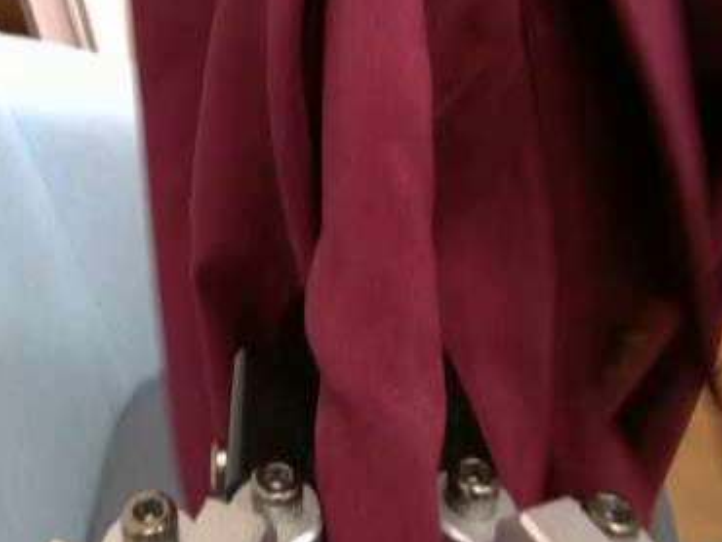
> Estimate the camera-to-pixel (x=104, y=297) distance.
It's roughly 74.7 cm from the lens.
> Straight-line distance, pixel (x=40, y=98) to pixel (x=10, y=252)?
Approximately 12.7 cm.
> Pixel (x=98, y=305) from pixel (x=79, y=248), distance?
About 6.5 cm apart.
